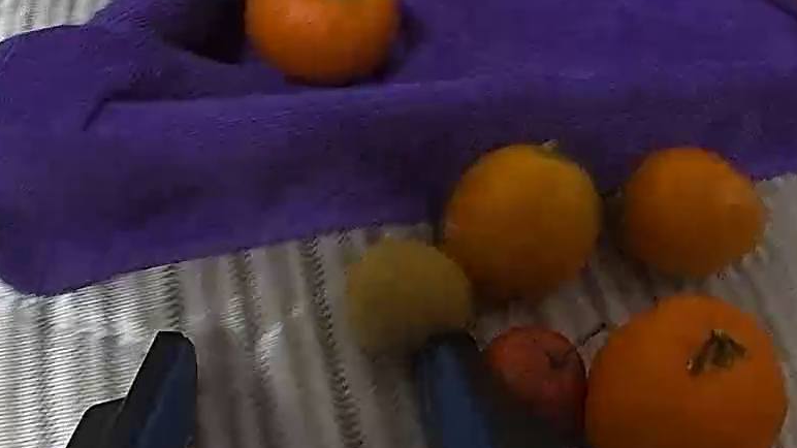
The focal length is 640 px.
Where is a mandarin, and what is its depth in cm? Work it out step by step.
Location: (323, 13)
Opposite edges: (245, 13), (399, 13)
Apparent span = 399 − 245 = 154 px
Physical span ≈ 4.0 cm
Depth = focal length × physical span ÷ apparent span = 640 × 4.0 ÷ 154 = 16.6 cm
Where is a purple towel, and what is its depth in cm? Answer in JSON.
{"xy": [535, 50], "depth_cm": 18.7}
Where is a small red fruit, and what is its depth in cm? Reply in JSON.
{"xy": [540, 375], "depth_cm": 10.8}
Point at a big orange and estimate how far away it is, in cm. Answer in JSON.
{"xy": [684, 401], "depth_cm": 8.7}
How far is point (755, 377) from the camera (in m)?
0.086
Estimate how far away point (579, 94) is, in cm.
12.9
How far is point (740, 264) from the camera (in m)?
0.142
